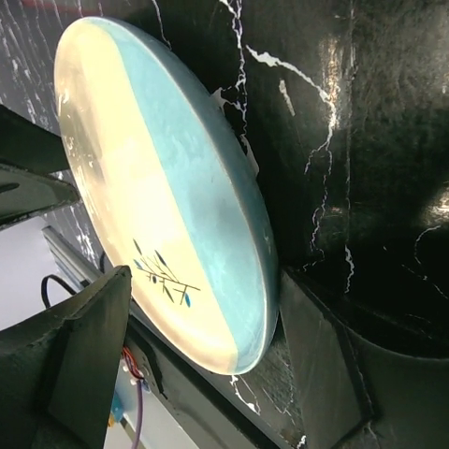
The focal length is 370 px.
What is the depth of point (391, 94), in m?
0.09
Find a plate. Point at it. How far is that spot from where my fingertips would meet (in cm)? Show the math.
Where the fingertips would meet: pixel (203, 276), depth ≈ 14.9 cm
Plate: pixel (161, 168), depth ≈ 19.0 cm
Forward = object depth - fingertip depth = 19.0 - 14.9 = 4.1 cm
Right of the fingertips ≈ -2.2 cm
Down from the fingertips ≈ -5.0 cm
Total distance = √(forward² + right² + down²) = √(4.1² + (-2.2)² + (-5.0)²) = 6.8 cm
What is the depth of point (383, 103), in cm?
9.1
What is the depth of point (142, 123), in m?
0.18
